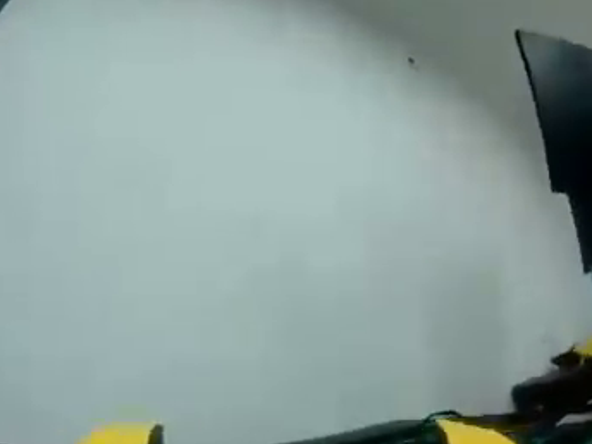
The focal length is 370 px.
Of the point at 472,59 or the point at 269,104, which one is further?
the point at 472,59

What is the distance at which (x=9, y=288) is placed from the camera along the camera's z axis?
18.99 inches

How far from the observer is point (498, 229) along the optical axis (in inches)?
58.59

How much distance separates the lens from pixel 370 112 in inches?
48.35

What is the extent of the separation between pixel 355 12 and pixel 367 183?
1007mm

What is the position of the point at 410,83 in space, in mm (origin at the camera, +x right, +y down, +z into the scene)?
(508, -632, 1504)

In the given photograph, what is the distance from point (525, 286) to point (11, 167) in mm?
1963

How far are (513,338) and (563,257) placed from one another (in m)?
1.20

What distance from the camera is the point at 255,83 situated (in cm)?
97.8

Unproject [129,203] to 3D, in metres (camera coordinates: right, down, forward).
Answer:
(-0.326, -0.042, 0.668)

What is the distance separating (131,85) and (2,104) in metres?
0.32

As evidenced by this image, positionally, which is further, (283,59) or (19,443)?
(283,59)

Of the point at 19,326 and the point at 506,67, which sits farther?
the point at 506,67

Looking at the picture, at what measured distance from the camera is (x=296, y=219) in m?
0.87

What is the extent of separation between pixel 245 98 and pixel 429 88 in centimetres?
107.6

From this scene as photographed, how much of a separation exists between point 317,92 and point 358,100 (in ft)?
0.60

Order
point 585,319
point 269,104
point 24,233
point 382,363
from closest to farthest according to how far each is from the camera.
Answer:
point 24,233
point 382,363
point 269,104
point 585,319

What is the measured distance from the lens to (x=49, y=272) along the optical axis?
1.755ft

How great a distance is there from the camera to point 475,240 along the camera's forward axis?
132.8 centimetres

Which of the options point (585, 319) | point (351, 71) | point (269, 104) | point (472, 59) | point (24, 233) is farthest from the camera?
point (585, 319)

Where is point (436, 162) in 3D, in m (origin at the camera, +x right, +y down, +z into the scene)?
(0.548, -0.243, 1.353)

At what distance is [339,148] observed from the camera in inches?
41.64

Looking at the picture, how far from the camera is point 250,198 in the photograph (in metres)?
0.83
